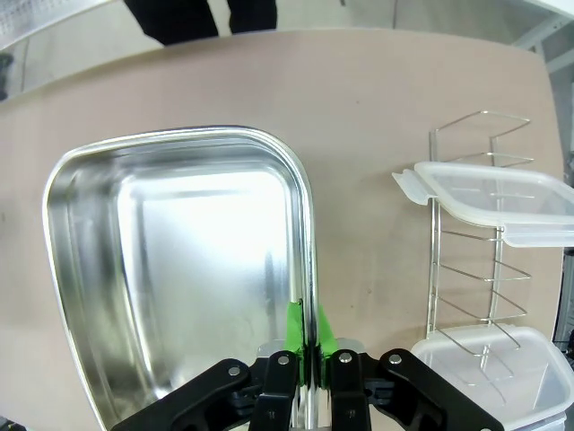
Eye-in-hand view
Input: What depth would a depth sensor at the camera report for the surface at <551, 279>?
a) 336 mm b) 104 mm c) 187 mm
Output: a)
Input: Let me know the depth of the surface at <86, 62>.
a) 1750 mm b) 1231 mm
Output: b)
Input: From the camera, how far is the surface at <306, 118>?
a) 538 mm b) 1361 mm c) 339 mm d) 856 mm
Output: c)
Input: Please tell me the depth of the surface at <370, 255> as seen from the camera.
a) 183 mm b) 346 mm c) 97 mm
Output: b)
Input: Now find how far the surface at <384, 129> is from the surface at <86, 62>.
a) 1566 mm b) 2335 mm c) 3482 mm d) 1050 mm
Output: a)
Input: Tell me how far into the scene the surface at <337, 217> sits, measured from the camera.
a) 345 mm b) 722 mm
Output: a)
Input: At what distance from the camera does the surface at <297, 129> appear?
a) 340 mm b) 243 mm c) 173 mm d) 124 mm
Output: a)
